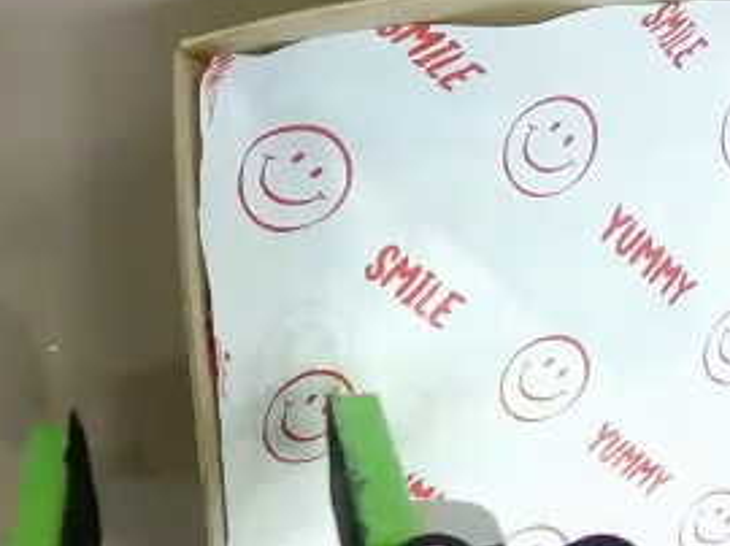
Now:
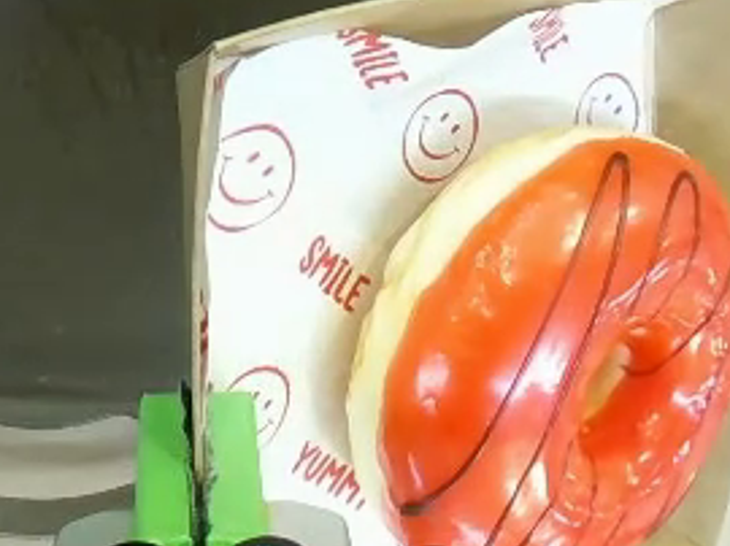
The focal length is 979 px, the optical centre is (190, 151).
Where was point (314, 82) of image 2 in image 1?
moved
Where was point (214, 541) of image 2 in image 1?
on the gripper
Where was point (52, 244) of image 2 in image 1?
out of view
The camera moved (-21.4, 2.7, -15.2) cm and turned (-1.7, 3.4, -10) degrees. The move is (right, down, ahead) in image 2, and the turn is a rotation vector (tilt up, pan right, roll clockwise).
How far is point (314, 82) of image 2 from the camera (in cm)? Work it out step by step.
In image 1: it moved, so can't triangulate
Depth ≈ 14.1 cm
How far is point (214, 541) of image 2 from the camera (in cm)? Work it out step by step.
In image 1: it moves with the camera, so can't triangulate
Depth ≈ 11.5 cm
